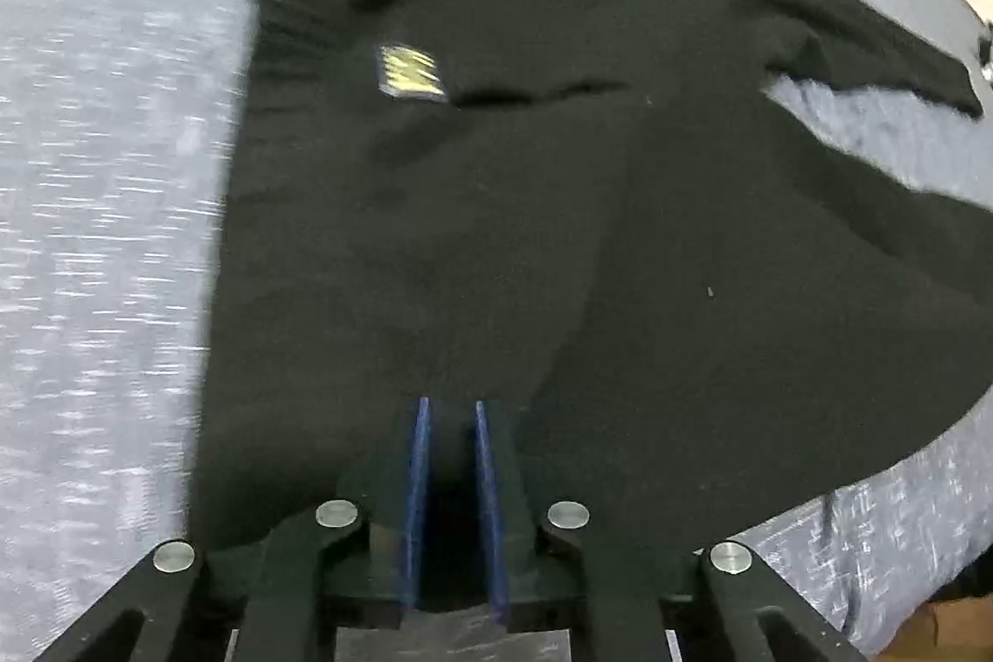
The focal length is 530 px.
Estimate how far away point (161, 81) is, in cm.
22.1
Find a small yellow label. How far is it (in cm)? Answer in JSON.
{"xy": [412, 73], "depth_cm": 23.3}
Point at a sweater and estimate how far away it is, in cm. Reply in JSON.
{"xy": [534, 215], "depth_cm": 20.7}
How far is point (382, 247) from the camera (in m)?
0.193
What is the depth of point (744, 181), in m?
0.244
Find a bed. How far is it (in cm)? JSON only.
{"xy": [14, 215], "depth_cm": 17.4}
